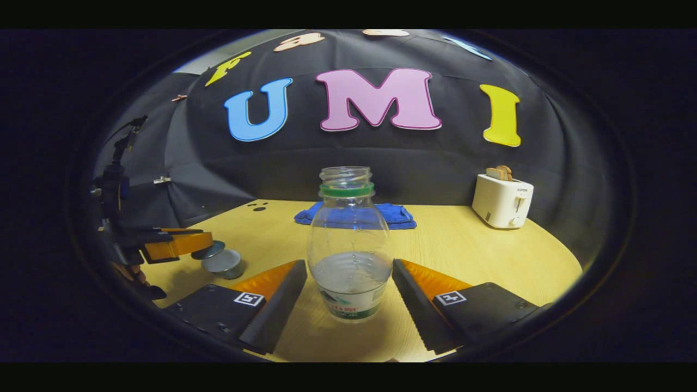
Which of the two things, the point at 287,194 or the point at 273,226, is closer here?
the point at 273,226

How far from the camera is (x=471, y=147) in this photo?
41.6 centimetres

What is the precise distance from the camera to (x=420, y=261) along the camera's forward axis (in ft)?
0.943

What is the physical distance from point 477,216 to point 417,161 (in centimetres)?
31.6

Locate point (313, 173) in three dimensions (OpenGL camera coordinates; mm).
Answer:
(-132, 148, -592)

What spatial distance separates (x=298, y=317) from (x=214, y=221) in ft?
1.995

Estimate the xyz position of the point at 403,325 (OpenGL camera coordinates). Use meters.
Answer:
(0.069, -0.168, -0.145)

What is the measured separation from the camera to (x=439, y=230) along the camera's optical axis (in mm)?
401

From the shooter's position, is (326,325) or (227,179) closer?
(326,325)

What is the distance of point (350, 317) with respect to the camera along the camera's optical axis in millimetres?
141

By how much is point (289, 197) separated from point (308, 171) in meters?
0.167

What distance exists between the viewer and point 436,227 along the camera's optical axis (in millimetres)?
417

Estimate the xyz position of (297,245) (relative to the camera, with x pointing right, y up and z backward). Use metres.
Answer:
(-0.120, -0.097, -0.365)

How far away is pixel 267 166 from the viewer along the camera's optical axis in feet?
1.908

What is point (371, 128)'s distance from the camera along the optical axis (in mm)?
463

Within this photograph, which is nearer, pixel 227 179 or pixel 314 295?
pixel 314 295

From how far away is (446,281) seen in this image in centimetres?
9.3

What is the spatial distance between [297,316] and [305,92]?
657 millimetres

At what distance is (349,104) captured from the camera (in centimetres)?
41.9

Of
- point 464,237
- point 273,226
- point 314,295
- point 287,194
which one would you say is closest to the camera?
point 314,295

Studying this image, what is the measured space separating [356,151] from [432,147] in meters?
0.261

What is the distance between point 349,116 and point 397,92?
0.191 m

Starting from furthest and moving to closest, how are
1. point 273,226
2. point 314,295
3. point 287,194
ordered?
point 287,194 → point 273,226 → point 314,295
